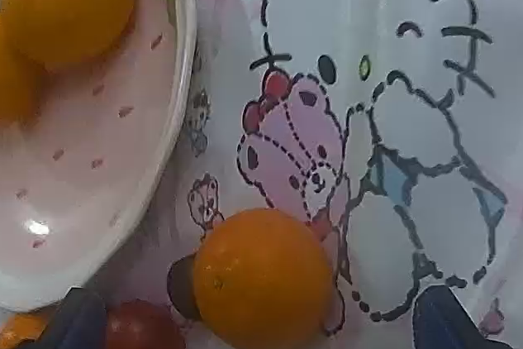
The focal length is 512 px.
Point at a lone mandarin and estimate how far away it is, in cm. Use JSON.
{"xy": [261, 279], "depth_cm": 13.5}
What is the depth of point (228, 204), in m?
0.175
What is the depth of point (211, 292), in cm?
14.2
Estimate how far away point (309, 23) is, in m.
0.162
